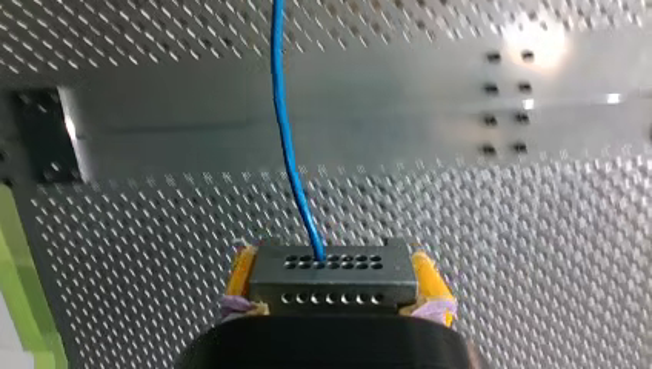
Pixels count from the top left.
From the camera, how far is the spot at <262, 22>?
about 0.428 m

How far away does the spot at <148, 88> sit from the point where this was shot?
about 0.451 m

Distance of the spot at <448, 157> from the lens?
about 0.464 m

What is the distance between the spot at <448, 157> and the spot at <629, 245>, measured point to point?
about 0.221 m

How far from the camera would you say the spot at <80, 226> is?
about 0.506 m

Could you work out the distance between the spot at <148, 88> and the spot at <262, 22>?
about 0.129 m

is the spot at <146, 25> further away than 0.8 m from cam
True or false?
false

How far does the spot at <629, 245> lie from the point of view of this shot?
about 0.492 m

